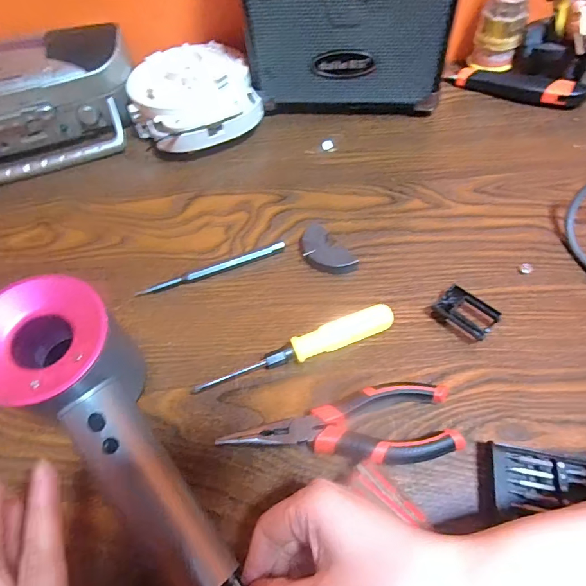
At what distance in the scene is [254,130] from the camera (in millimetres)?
471

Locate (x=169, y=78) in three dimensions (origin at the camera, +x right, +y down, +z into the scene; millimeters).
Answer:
(-136, -236, 442)

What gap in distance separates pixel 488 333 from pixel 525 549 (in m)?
0.157

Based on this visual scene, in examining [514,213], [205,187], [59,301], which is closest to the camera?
[59,301]

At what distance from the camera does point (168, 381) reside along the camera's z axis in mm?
310

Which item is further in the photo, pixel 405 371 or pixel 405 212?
pixel 405 212

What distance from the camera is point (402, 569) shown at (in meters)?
0.184

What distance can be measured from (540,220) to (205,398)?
1.096 ft

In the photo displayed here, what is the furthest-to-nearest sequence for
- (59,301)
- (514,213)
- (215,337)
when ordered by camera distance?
(514,213) → (215,337) → (59,301)

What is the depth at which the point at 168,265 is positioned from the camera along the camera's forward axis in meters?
0.368

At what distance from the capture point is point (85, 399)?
0.231m

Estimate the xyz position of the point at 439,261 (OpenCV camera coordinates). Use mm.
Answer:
(129, -28, 355)

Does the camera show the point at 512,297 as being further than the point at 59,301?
Yes

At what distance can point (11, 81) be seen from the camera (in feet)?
1.341

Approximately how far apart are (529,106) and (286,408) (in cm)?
42.8

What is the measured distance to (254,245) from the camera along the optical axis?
14.95 inches

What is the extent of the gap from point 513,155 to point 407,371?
0.276 meters

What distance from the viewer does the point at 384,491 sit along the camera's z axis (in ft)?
0.793

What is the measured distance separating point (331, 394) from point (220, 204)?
0.226m

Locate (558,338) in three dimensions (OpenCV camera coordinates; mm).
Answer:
(202, 35, 307)

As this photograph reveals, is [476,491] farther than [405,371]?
No

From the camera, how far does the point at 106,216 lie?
1.350 feet

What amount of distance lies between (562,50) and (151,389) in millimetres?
553
